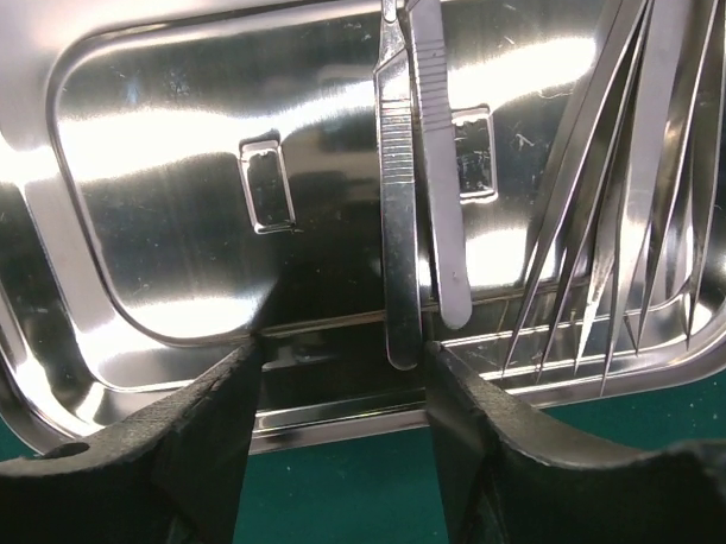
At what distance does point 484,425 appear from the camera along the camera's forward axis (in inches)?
3.23

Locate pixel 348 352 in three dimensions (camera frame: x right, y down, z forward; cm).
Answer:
(-0.5, 2.6, 15.1)

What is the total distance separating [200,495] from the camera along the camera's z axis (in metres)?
0.090

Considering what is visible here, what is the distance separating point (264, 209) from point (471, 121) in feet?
0.214

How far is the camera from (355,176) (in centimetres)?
13.5

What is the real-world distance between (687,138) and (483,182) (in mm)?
62

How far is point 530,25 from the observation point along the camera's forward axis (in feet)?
0.409

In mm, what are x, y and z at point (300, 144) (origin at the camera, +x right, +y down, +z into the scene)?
(-18, -36, 132)

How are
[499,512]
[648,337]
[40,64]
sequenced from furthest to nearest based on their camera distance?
[648,337], [40,64], [499,512]

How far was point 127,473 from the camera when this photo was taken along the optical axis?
0.063 meters

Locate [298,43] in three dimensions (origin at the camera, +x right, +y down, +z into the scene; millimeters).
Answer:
(-17, -62, 124)

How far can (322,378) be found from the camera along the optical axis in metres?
0.154

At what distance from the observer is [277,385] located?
154mm

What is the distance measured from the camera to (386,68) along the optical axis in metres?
0.126

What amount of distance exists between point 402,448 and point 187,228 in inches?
4.10

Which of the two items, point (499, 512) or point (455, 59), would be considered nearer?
point (499, 512)

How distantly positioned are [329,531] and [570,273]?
129mm

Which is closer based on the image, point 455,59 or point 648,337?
point 455,59

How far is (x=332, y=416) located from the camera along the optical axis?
15.7cm

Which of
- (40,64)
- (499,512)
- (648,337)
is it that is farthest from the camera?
(648,337)

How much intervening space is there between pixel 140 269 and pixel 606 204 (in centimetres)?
14.4
